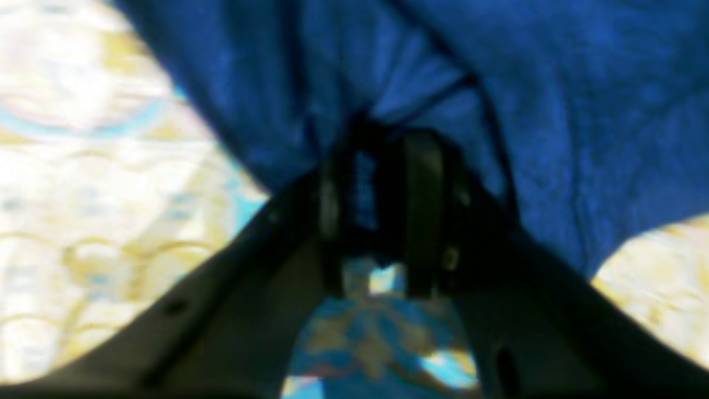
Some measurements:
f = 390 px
need distance pixel (638,41) to pixel (250,112)
[millimetres]
Just about 114 mm.
what is distance of pixel (398,106) to the camera
[millimetres]
The camera is 109 mm from pixel (398,106).
Depth reading at pixel (676,26)? [millimetres]
100 mm or so.
Camera-to-pixel (46,264) range? [millimetres]
Roughly 140 mm from the viewpoint.
Work out how far pixel (676,26) is from pixel (144,61). [millimetres]
It comes to 158 mm.
